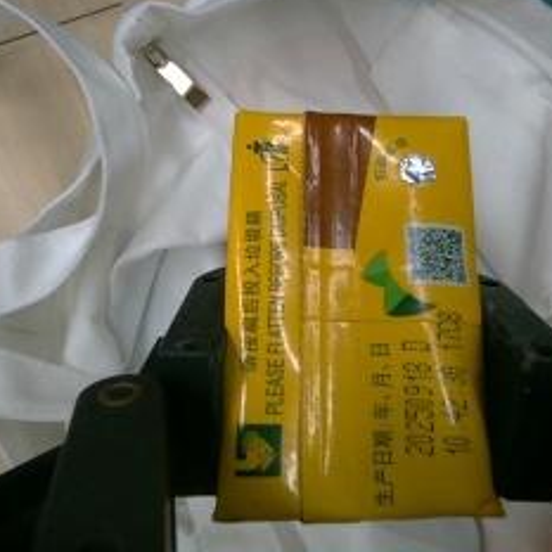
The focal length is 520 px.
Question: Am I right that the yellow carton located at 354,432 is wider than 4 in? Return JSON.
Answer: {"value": false}

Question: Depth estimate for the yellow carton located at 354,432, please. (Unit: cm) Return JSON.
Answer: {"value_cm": 7.3}

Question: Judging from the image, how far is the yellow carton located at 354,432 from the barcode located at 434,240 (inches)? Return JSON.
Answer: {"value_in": 1.3}

